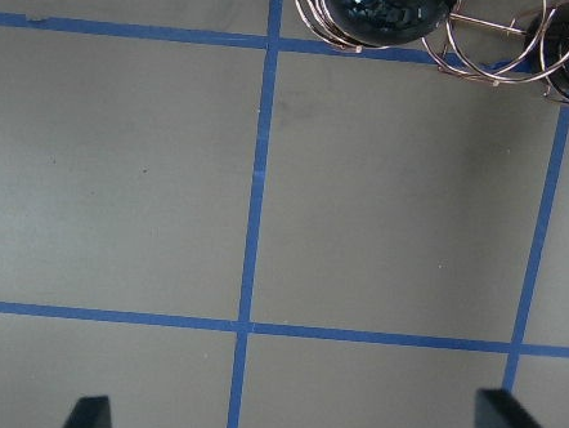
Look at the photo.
What's the camera depth reading for the spot at pixel (272, 235)? [inches] Round it. Answer in JSON.
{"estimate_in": 20}

What's the depth to the spot at pixel (281, 72)? [inches] Round it. Answer in JSON.
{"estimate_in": 18}

Tell me the distance from the viewpoint to the spot at pixel (35, 212). [inches] Round it. Answer in JSON.
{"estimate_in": 19}

Please tell me the depth of the spot at pixel (151, 321) as seen from the camera. [inches] Round it. Answer in JSON.
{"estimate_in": 20}

Straight-line distance, the spot at pixel (281, 72) to the spot at pixel (411, 286)? [inches] Round it. Answer in JSON.
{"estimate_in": 8}

How far off is the spot at pixel (498, 268) from whoever took this picture? [inches] Round it. Answer in JSON.
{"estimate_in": 20}

Report the point-to-point distance between the spot at pixel (8, 88) and the spot at pixel (35, 212). [inches] Round it. Answer in JSON.
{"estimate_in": 4}

